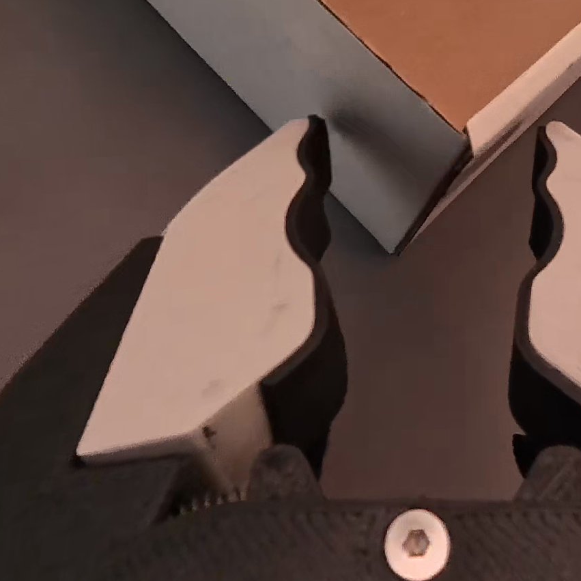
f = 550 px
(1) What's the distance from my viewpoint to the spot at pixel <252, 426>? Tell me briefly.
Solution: 7.4 cm.
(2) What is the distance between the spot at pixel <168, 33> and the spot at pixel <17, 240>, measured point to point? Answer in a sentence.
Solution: My estimate is 8.7 cm.
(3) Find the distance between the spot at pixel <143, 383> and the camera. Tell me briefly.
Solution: Close to 7.9 cm.
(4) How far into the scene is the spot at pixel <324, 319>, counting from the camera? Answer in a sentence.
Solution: It's roughly 8.0 cm from the lens.
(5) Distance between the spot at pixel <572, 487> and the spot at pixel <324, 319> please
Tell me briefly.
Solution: Somewhere around 3.7 cm.
